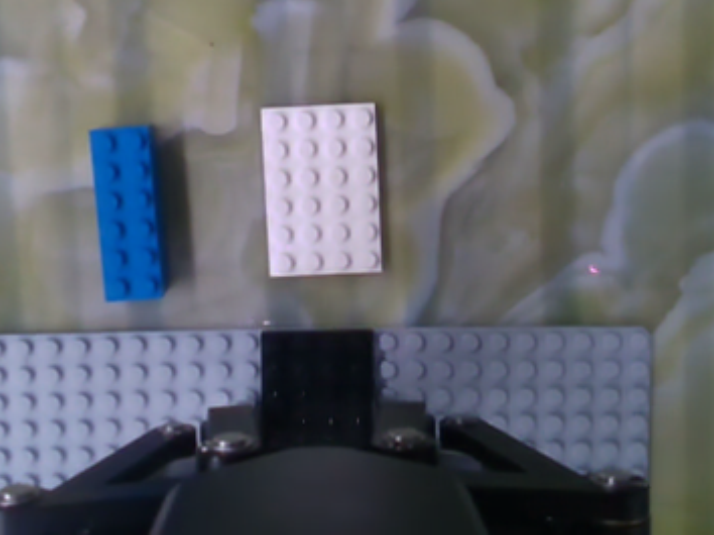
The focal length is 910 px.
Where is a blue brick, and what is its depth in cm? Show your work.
Location: (132, 243)
Opposite edges: (120, 127), (137, 300)
Apparent size = sqrt((137 - 120)^2 + (300 - 127)^2) = 174 px
Real size: about 4.8 cm
Depth = focal length * real size / apparent size = 910 * 4.8 / 174 = 25.1 cm
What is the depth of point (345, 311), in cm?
26.3
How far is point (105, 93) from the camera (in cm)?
25.6
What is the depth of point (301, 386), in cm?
26.1
